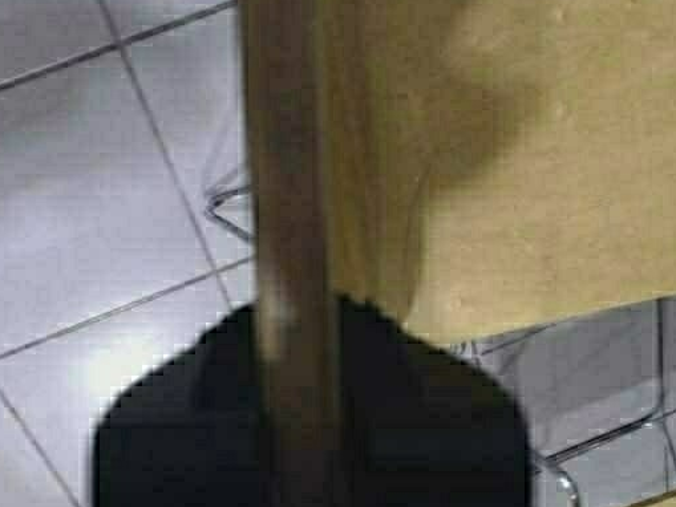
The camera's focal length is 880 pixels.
(1) From the camera, how far is the surface at (125, 217)? Measure in cm. Answer in JSON.
Solution: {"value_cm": 93.3}
(2) Determine the distance from the surface at (125, 217) to the surface at (75, 389). Measure in cm. Answer in JSON.
Solution: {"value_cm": 22.5}
(3) Say the depth of the surface at (83, 347). Measure in cm. Answer in JSON.
Solution: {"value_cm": 98.9}
(4) is the camera less than 40 cm away from the surface at (142, 190)
Answer in JSON.
Solution: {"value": false}
(5) Roughly how much farther back than the surface at (45, 72) is the surface at (622, 404)? Measure in cm. Answer in JSON.
Solution: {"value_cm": 34.6}
(6) What's the straight distance from the surface at (142, 190) over to the surface at (53, 230)? Measure in cm. Answer in JSON.
Solution: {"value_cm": 10.0}
